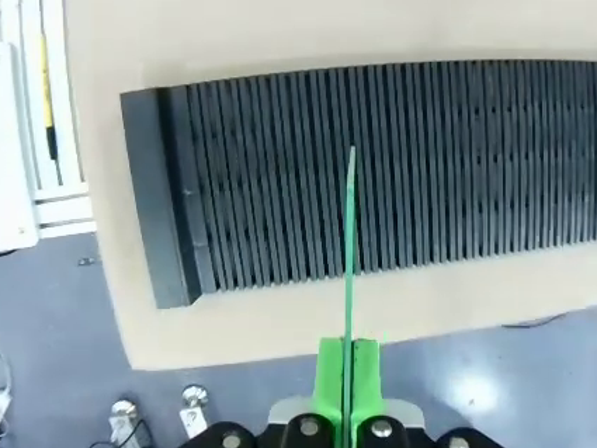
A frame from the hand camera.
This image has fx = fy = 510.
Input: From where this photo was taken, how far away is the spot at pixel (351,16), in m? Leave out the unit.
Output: 0.400
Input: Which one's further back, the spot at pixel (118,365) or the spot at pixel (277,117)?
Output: spot at pixel (118,365)
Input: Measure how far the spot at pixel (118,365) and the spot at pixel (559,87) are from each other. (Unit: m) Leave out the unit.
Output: 1.439
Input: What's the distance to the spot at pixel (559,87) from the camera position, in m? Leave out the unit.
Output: 0.404
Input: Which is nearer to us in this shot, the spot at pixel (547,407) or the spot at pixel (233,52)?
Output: spot at pixel (233,52)
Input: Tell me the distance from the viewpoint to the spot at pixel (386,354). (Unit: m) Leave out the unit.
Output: 1.517
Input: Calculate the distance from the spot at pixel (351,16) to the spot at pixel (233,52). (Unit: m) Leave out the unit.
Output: 0.104
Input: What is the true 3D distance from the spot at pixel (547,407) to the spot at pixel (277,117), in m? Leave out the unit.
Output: 1.731
